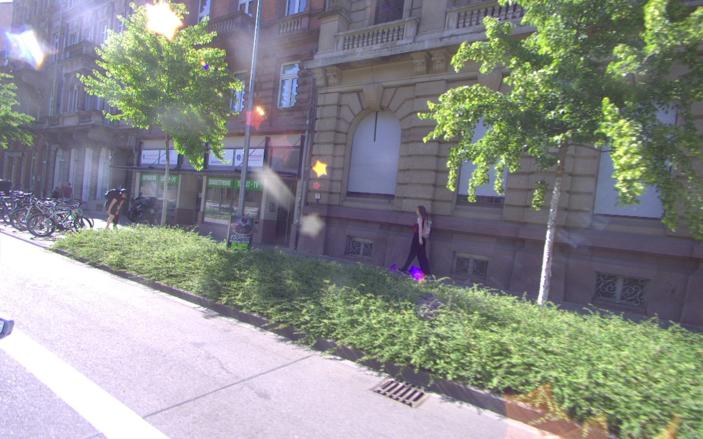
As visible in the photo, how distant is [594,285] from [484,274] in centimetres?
249

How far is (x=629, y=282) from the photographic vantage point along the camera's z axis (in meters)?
8.22

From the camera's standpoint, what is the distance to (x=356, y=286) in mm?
5540

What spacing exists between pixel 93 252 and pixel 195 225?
1015 centimetres

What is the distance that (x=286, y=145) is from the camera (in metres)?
13.8

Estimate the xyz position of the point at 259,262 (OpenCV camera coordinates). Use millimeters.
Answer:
(-1949, 668, 7502)

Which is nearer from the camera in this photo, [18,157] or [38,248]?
[38,248]

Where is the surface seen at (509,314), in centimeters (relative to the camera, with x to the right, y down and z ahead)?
(216, 113, 500)

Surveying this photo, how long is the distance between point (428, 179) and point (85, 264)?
8700 mm

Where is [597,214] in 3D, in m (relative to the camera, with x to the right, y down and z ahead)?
(5.88, -0.34, 8.70)

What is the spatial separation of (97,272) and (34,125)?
28.3m

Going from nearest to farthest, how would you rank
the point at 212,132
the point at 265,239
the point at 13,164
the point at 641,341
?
the point at 641,341
the point at 212,132
the point at 265,239
the point at 13,164

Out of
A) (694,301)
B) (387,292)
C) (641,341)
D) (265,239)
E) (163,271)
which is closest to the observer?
(641,341)

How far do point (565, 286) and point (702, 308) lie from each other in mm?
2382

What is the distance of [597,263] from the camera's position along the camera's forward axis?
838 cm

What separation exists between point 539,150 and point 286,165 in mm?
11935

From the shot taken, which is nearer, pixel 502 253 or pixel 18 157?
pixel 502 253

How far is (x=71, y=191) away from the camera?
20463 millimetres

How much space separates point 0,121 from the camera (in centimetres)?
2132

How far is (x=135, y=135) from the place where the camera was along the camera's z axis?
19.5 metres

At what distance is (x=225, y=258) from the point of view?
718 cm

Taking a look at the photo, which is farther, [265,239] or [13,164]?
[13,164]

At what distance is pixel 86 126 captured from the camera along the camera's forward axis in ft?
66.8
